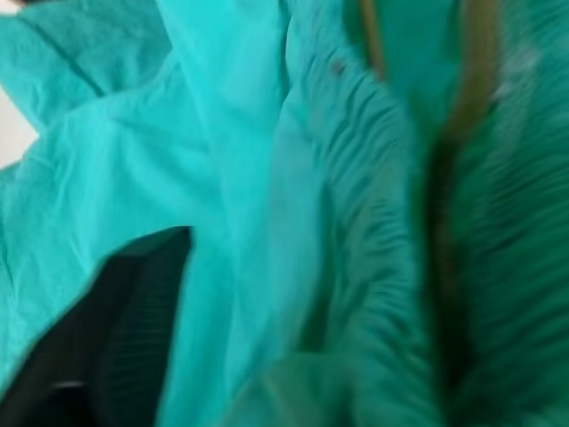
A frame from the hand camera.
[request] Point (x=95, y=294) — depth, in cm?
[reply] 7.3 centimetres
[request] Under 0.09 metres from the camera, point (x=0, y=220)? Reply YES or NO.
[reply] NO
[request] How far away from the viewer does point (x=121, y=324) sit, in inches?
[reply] 2.7 inches
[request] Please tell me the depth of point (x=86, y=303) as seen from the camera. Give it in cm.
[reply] 7.2 centimetres
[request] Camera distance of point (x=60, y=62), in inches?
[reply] 9.1 inches
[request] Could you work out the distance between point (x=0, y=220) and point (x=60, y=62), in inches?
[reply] 3.3 inches
